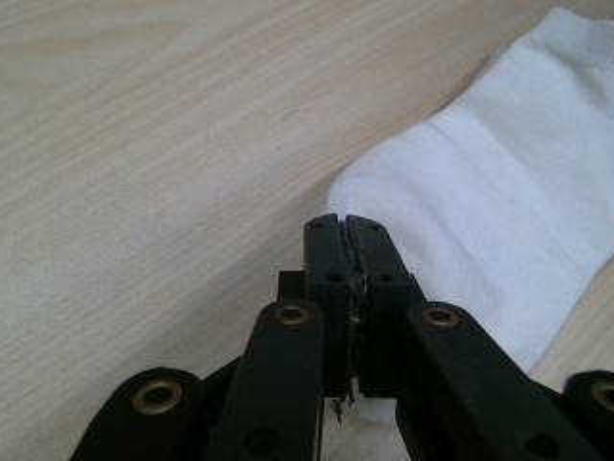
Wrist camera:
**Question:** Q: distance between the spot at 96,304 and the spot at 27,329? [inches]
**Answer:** Roughly 0.7 inches.

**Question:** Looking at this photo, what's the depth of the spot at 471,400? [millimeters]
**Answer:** Close to 53 millimeters.

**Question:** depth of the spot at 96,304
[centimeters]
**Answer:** I'd estimate 11.7 centimeters.

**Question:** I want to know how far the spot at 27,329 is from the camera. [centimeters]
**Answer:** Somewhere near 11.2 centimeters.

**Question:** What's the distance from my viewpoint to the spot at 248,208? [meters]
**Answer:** 0.138 meters.

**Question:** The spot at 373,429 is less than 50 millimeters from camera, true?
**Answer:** No

